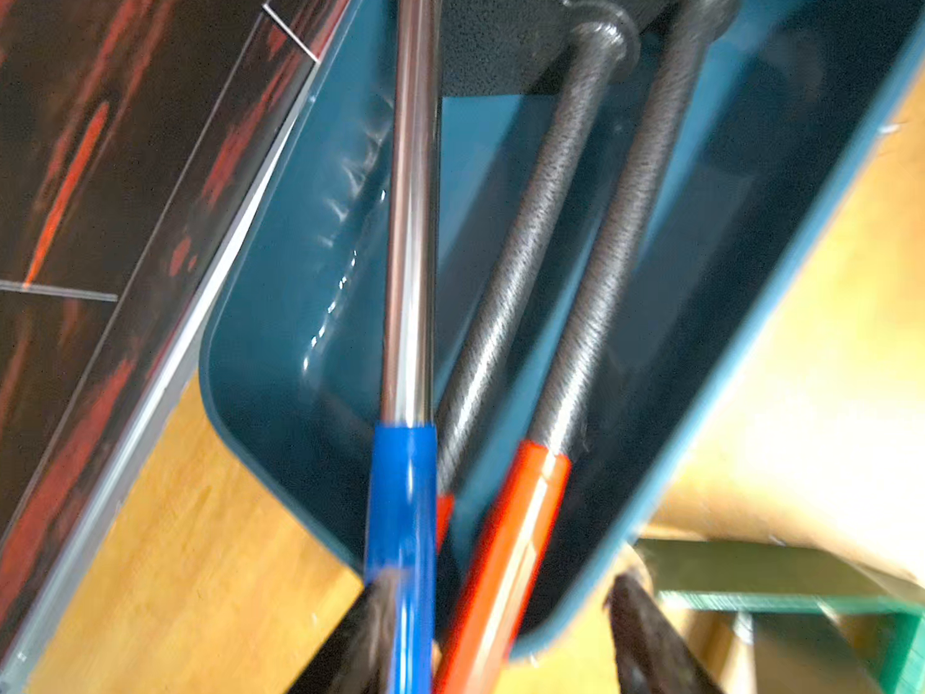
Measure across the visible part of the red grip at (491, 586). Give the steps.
Physical size: about 2.6 cm
Edge pixels: (467, 578), (528, 598)
Size in pixels = sqrt((528 - 467)^2 + (598 - 578)^2) = 64 px
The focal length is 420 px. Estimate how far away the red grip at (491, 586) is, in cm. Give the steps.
Depth = focal length * physical size / size in pixels = 420 * 2.6 / 64 = 17.1 cm
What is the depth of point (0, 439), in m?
0.297
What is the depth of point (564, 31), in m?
0.216
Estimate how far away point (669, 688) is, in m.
0.063
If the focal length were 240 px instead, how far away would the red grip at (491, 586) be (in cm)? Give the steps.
Depth = focal length * physical size / size in pixels = 240 * 2.6 / 64 = 9.8 cm
